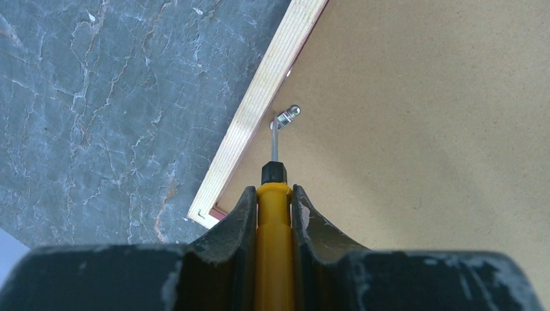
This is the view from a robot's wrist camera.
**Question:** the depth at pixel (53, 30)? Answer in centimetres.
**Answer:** approximately 19.9 cm

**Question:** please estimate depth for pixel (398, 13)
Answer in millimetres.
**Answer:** approximately 145 mm

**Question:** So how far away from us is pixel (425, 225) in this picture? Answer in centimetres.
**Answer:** approximately 19.9 cm

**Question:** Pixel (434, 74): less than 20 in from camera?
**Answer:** yes

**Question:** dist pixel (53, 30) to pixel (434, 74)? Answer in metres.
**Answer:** approximately 0.256 m

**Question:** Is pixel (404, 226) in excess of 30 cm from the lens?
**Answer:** no

